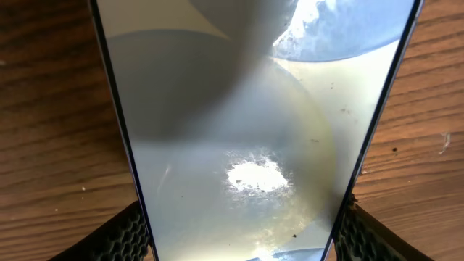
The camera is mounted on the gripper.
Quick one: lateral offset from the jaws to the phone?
Right 0.006 m.
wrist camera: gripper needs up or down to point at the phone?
Up.
